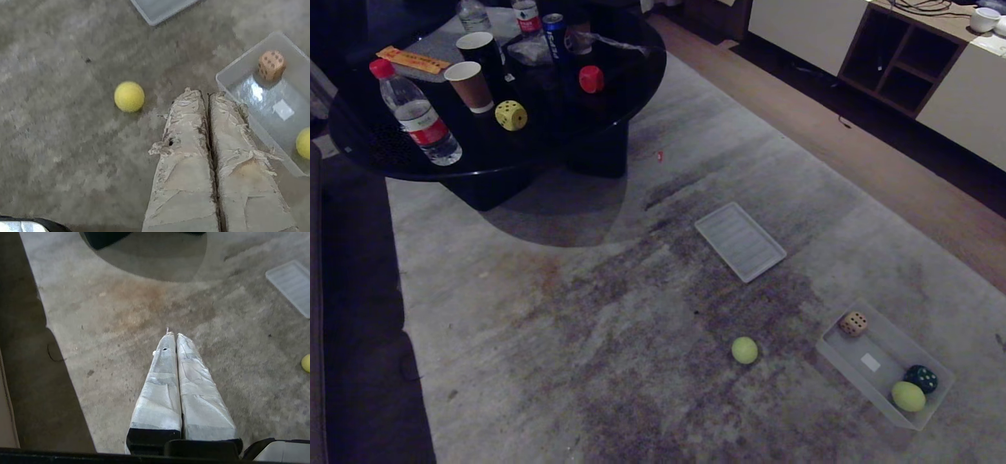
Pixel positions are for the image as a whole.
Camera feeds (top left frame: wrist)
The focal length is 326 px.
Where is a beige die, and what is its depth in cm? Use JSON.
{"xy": [271, 64], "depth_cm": 69.4}
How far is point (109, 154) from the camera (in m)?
0.710
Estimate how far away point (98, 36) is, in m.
0.818
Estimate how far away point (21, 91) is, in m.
0.785
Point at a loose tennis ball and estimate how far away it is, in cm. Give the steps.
Position in the image: (128, 96)
Opposite edges: (127, 112), (131, 81)
Size in pixels = sqrt((131 - 127)^2 + (112 - 81)^2) = 31 px
Real size: about 6.6 cm
Depth = focal length * real size / size in pixels = 326 * 6.6 / 31 = 69.4 cm
